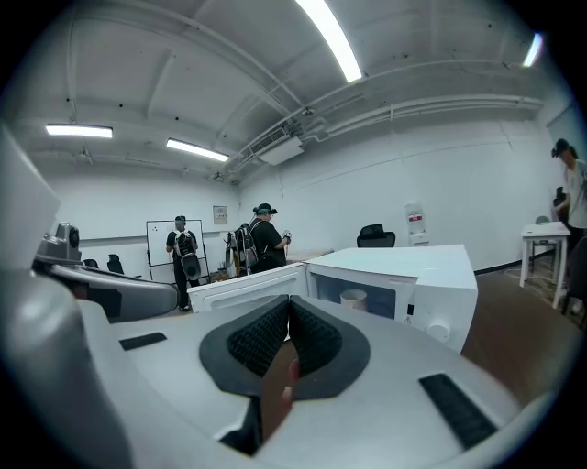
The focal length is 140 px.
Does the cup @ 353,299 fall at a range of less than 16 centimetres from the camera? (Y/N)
N.
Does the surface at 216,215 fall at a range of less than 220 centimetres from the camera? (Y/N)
N.
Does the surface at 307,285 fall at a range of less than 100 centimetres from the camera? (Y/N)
Y.
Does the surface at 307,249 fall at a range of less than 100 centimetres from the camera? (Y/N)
N.
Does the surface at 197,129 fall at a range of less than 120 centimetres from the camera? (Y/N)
N.
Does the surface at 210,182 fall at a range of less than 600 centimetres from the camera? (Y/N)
Y.
